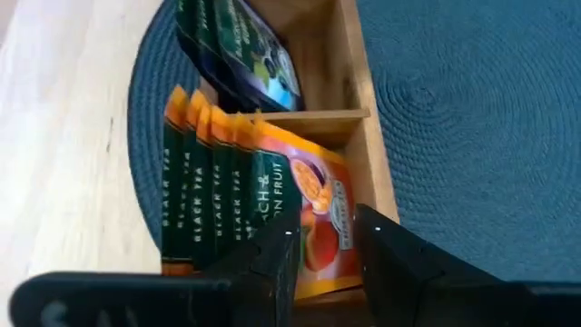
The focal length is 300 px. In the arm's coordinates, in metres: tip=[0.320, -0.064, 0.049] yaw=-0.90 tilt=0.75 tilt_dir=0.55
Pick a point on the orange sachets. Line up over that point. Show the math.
Orange sachets: at (250, 194)
Where the gripper would land: (318, 219)
Offset right in the image ≈ -0.026 m
Offset up in the image ≈ 0.006 m
Image right, in the arm's axes = (cos(yaw), sin(yaw)) = (cos(-0.90), sin(-0.90)) = (0.622, -0.783)
Image up, in the arm's axes = (-sin(yaw), cos(yaw)) = (0.783, 0.622)
Move = offset right · image right + offset up · image up = -0.026 · (0.622, -0.783) + 0.006 · (0.783, 0.622) = (-0.011, 0.024) m
Goal = tip + move = (0.320, -0.064) + (-0.011, 0.024) = (0.309, -0.040) m
Length of the move = √((-0.011)² + 0.024²) = 0.026 m
Lined up before the move (within 0.02 m)? 0.026 ≥ 0.02, so no
